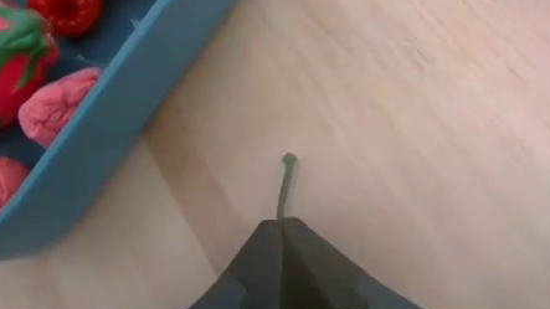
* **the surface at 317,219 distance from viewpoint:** 11 cm
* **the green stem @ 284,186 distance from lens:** 11 cm
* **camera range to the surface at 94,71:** 11 cm
